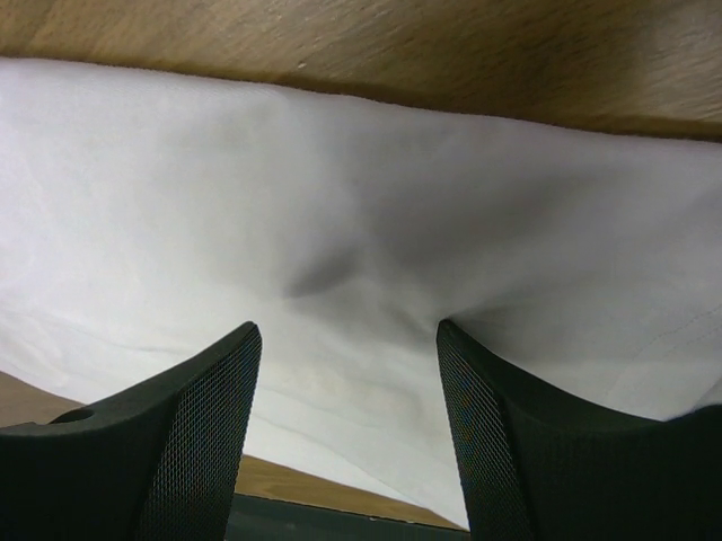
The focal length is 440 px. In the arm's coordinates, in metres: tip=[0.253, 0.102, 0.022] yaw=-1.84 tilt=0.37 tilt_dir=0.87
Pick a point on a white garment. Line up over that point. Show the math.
White garment: pixel (176, 207)
Going straight down, the gripper lands at: (355, 312)
Gap right in the image ≈ -0.063 m
Gap up in the image ≈ 0.030 m
Image right, in the arm's axes = (cos(yaw), sin(yaw)) = (cos(-1.84), sin(-1.84)) = (-0.266, -0.964)
Image up, in the arm's axes = (-sin(yaw), cos(yaw)) = (0.964, -0.266)
Move = gap right × image right + gap up × image up = -0.063 × (-0.266, -0.964) + 0.030 × (0.964, -0.266) = (0.046, 0.053) m
Goal = tip + move = (0.253, 0.102) + (0.046, 0.053) = (0.299, 0.155) m
Length of the move = √(0.046² + 0.053²) = 0.070 m
Lined up before moving (within 0.02 m)? 0.070 ≥ 0.02, so no
